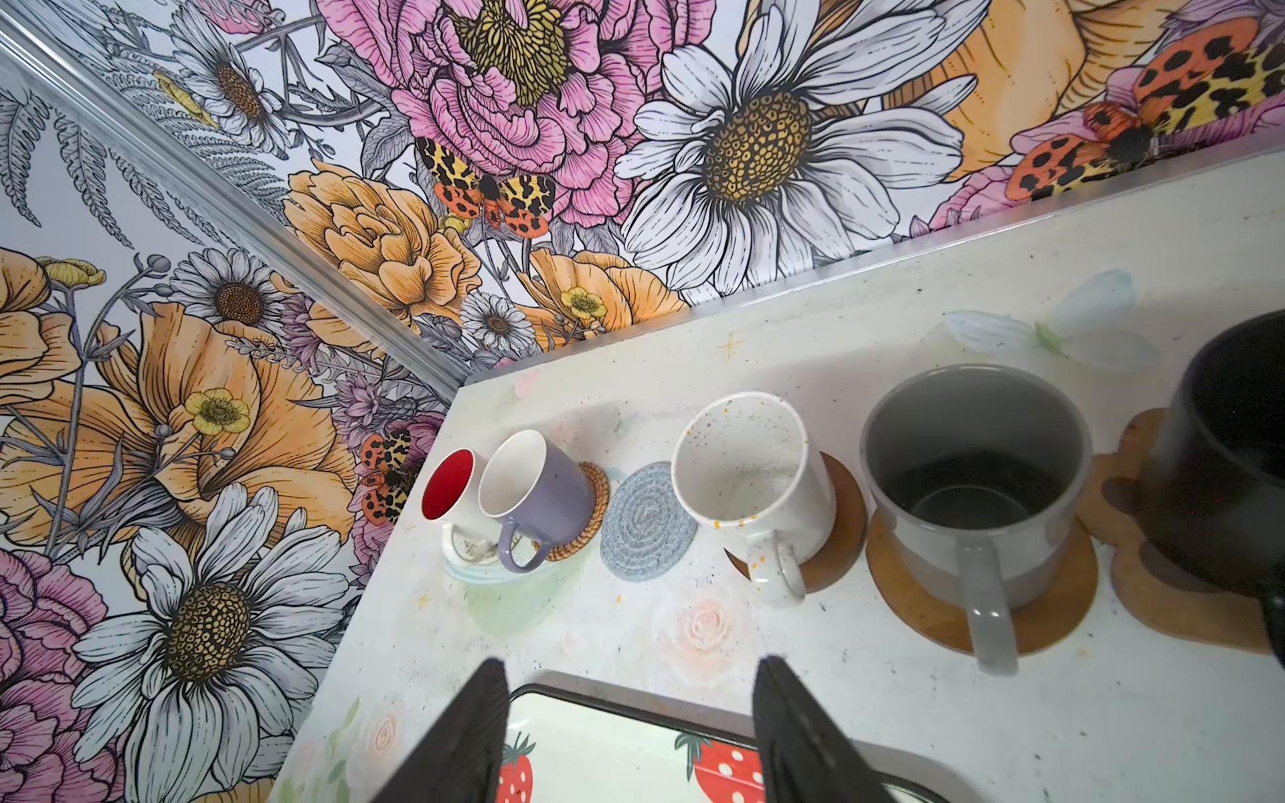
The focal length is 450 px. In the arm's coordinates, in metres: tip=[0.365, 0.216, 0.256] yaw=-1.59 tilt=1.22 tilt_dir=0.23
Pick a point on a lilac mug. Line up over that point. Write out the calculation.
Lilac mug: pixel (533, 492)
Spot straight below the gripper: (862, 763)
Gap right in the image ≈ -0.203 m
Gap up in the image ≈ 0.189 m
Image right, in the arm's axes = (cos(yaw), sin(yaw)) = (cos(-1.59), sin(-1.59)) = (-0.019, -1.000)
Image up, in the arm's axes = (-sin(yaw), cos(yaw)) = (1.000, -0.019)
Move = gap right × image right + gap up × image up = -0.203 × (-0.019, -1.000) + 0.189 × (1.000, -0.019) = (0.193, 0.199) m
Target = tip + move = (0.365, 0.216) + (0.193, 0.199) = (0.558, 0.415) m
Length of the move = √(0.193² + 0.199²) = 0.277 m
Lined up before moving (within 0.02 m)? 0.277 ≥ 0.02, so no
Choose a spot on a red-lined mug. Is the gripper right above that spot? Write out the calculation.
Red-lined mug: pixel (470, 530)
Spot straight below the gripper: (862, 763)
Gap right in the image ≈ -0.327 m
Gap up in the image ≈ 0.203 m
Image right, in the arm's axes = (cos(yaw), sin(yaw)) = (cos(-1.59), sin(-1.59)) = (-0.019, -1.000)
Image up, in the arm's axes = (-sin(yaw), cos(yaw)) = (1.000, -0.019)
Move = gap right × image right + gap up × image up = -0.327 × (-0.019, -1.000) + 0.203 × (1.000, -0.019) = (0.209, 0.323) m
Target = tip + move = (0.365, 0.216) + (0.209, 0.323) = (0.574, 0.539) m
Length of the move = √(0.209² + 0.323²) = 0.385 m
Lined up (within 0.02 m)? 0.385 ≥ 0.02, so no
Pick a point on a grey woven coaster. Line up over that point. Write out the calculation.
Grey woven coaster: pixel (649, 528)
Spot straight below the gripper: (862, 763)
Gap right in the image ≈ -0.133 m
Gap up in the image ≈ 0.172 m
Image right, in the arm's axes = (cos(yaw), sin(yaw)) = (cos(-1.59), sin(-1.59)) = (-0.019, -1.000)
Image up, in the arm's axes = (-sin(yaw), cos(yaw)) = (1.000, -0.019)
Move = gap right × image right + gap up × image up = -0.133 × (-0.019, -1.000) + 0.172 × (1.000, -0.019) = (0.175, 0.130) m
Target = tip + move = (0.365, 0.216) + (0.175, 0.130) = (0.540, 0.346) m
Length of the move = √(0.175² + 0.130²) = 0.218 m
Lined up before moving (within 0.02 m)? 0.218 ≥ 0.02, so no
